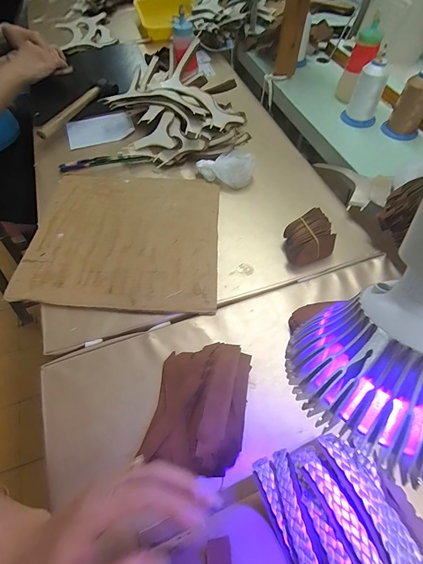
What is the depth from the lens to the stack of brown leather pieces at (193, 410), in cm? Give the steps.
Opposite edges: (228, 343), (195, 474)
True size parallel to the image plane ≈ 15.7 cm
Apparent size = √((228 - 195)² + (474 - 343)²) = 135 px
Focal length ≈ 320 px
Depth = focal length · true size / apparent size = 320 · 15.7 / 135 = 37.2 cm
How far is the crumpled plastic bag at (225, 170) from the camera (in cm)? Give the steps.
Opposite edges: (196, 168), (254, 168)
True size parallel to the image plane ≈ 11.2 cm
Apparent size = 254 - 196 = 58 px
Depth = focal length · true size / apparent size = 320 · 11.2 / 58 = 61.8 cm
